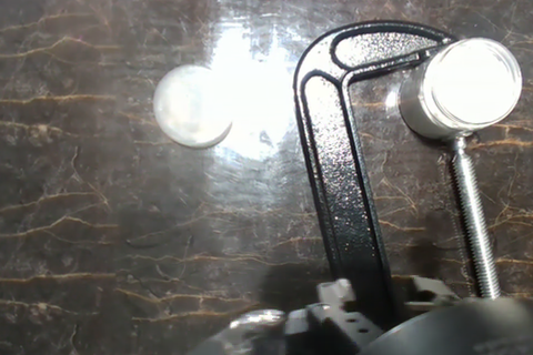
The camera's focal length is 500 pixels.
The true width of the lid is 62mm.
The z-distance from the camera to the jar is 353mm.
